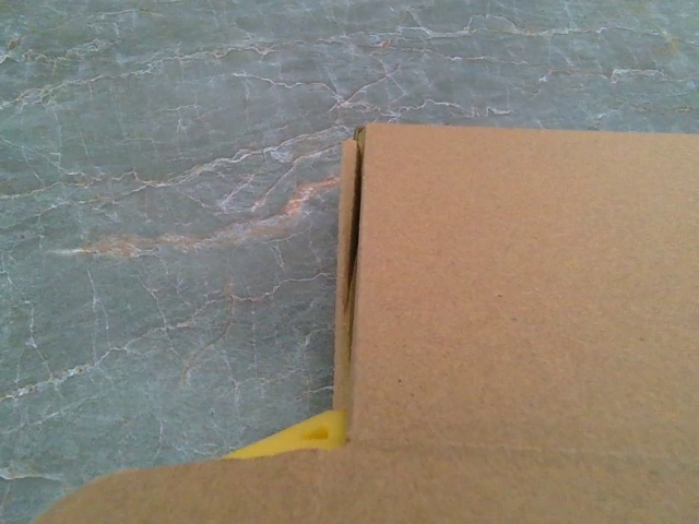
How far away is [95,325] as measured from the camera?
16.0cm

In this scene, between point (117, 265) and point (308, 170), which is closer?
point (117, 265)

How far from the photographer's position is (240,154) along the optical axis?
0.20 meters

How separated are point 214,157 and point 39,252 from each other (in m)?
0.08

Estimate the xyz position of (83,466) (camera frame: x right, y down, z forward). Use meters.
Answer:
(-0.086, 0.067, 0.141)

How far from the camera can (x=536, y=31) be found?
10.57 inches

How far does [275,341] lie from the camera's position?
6.54 inches

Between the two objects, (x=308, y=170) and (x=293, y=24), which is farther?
(x=293, y=24)

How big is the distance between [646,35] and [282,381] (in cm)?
31.9

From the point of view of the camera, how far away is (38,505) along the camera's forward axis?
0.14 meters

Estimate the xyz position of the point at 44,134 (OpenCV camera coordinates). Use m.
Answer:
(-0.135, -0.058, 0.192)

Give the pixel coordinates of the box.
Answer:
[524, 284]

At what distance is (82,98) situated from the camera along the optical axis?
0.20 m

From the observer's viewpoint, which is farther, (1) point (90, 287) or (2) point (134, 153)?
(2) point (134, 153)

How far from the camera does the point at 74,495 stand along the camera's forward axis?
0.13 m

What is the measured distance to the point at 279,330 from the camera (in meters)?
0.17

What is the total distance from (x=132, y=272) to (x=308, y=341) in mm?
75

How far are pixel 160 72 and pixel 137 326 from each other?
133mm
